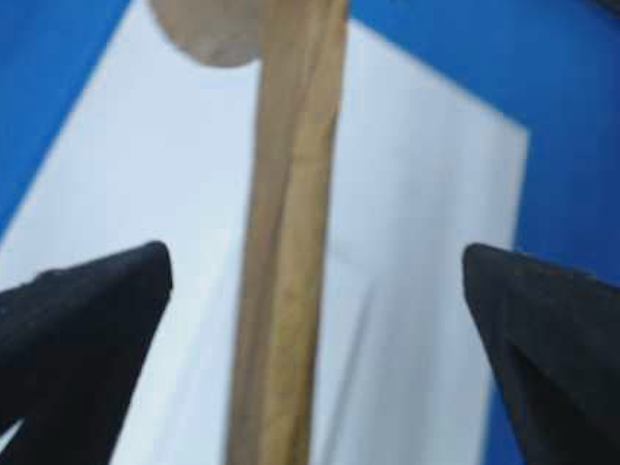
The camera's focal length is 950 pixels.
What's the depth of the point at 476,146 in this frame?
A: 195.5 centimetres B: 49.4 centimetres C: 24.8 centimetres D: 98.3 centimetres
B
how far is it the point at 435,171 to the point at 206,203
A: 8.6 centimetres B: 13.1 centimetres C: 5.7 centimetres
B
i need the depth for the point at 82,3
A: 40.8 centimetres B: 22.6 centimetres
A
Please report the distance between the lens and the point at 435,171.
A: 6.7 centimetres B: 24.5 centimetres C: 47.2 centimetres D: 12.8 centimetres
C
